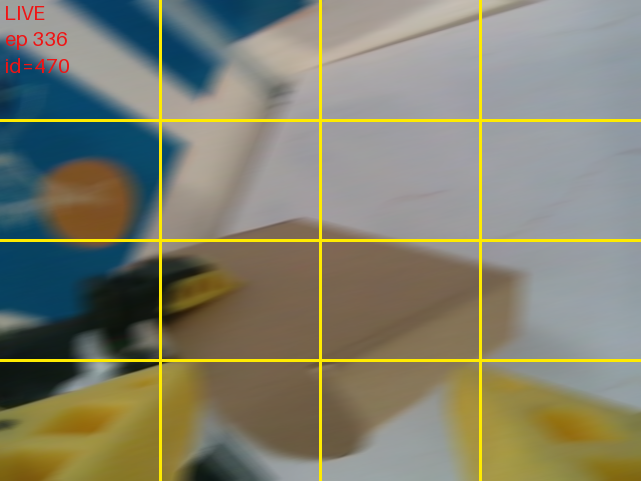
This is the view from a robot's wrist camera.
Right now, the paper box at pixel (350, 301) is 15.4 cm from the gripper tips.
